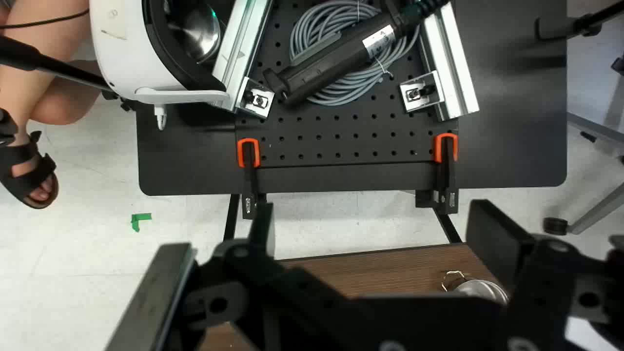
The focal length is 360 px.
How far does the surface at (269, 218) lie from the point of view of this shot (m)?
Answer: Looks like 0.139 m.
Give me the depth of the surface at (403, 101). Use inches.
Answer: Estimated at 20.0 in.
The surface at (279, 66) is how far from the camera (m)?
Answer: About 0.503 m.
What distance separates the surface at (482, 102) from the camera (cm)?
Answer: About 53.9 cm.
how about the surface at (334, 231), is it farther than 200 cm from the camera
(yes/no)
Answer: No.
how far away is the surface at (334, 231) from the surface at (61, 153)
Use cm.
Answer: The distance is about 101.9 cm.
